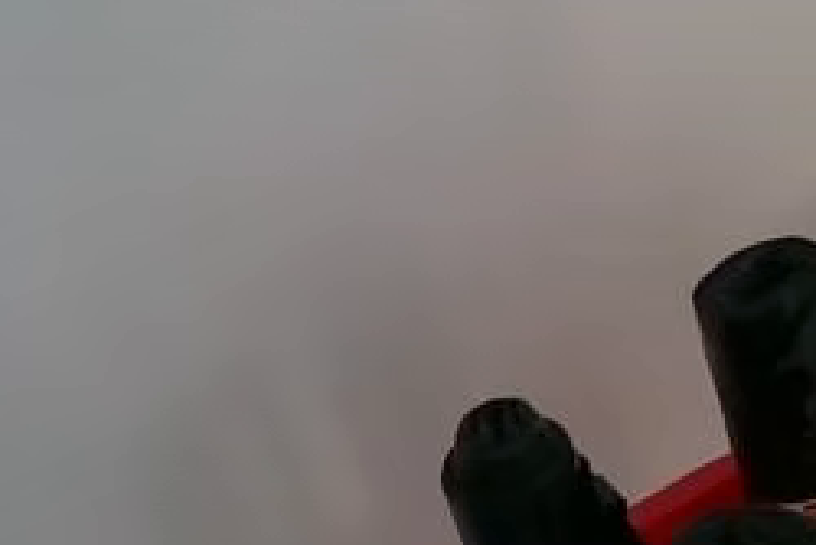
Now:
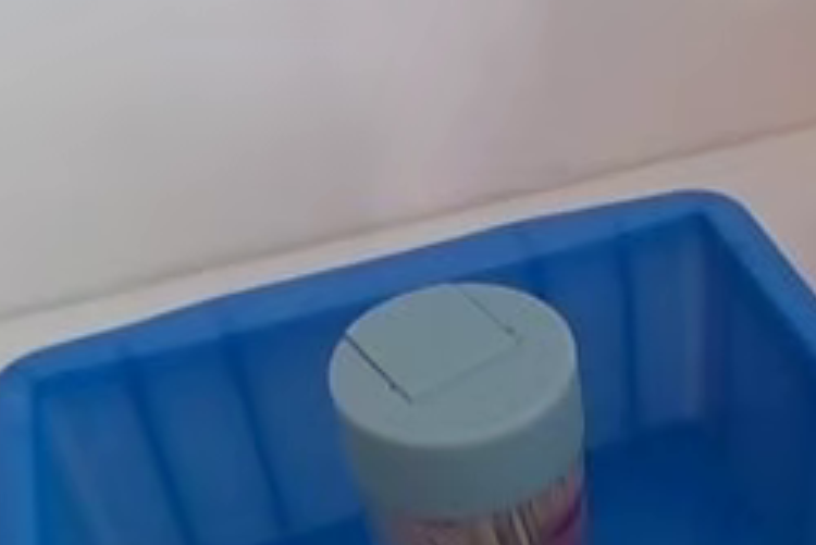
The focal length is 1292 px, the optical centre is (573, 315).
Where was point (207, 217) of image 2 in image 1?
out of view
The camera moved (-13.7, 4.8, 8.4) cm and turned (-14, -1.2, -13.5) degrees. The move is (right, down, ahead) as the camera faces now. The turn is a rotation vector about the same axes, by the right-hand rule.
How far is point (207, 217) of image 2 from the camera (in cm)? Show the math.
Match in image 1: out of view, so can't triangulate
Depth by eye ≈ 41.1 cm
